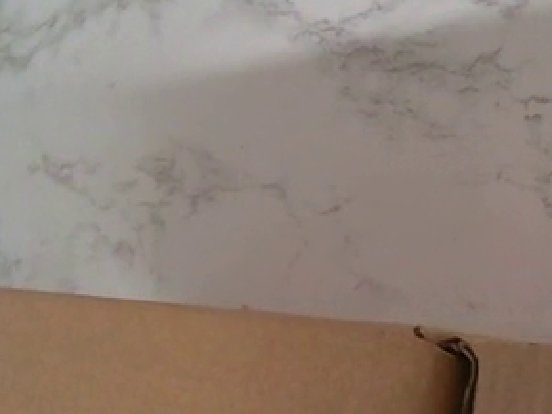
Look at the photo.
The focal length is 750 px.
Of the spot at (31, 342) and the spot at (424, 315), the shallower in depth is the spot at (31, 342).
Weighing the spot at (514, 365) against the spot at (115, 82) for camera distance, the nearer is the spot at (514, 365).
Looking through the camera, the spot at (306, 302) is about 35cm away.
The spot at (512, 331) has a depth from the camera of 27cm.
The picture puts the spot at (507, 42) at a depth of 29cm.
The straight-line distance between the spot at (514, 365) and the spot at (507, 42) is 21cm.
